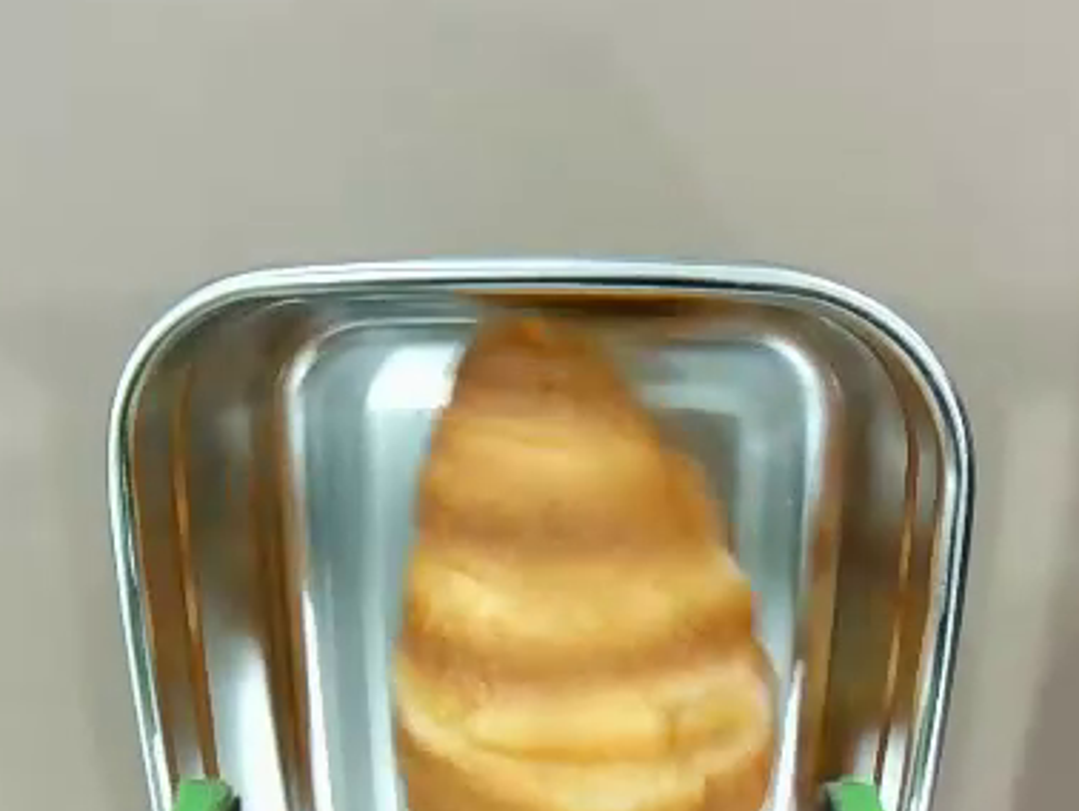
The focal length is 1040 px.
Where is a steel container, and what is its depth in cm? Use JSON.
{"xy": [155, 472], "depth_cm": 15.3}
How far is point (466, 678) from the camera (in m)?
0.153
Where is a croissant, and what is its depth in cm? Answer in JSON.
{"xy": [580, 675], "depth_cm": 15.1}
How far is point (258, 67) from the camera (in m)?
0.186
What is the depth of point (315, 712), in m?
0.215
